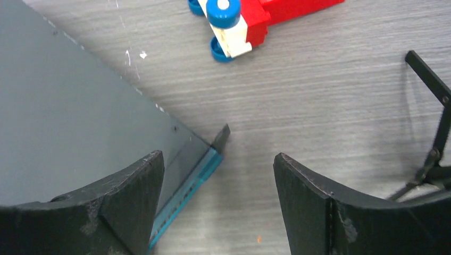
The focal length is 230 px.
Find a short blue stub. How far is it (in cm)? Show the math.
Position in the image: (223, 18)
Edges: (207, 14), (240, 14)
Span in the image = 240 - 207 = 33 px
Actual span: about 2.5 cm
Depth = focal length * actual span / span in the image = 230 * 2.5 / 33 = 17.4 cm
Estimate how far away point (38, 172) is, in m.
0.176
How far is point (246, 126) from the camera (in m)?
0.208
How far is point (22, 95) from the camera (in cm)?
19.5
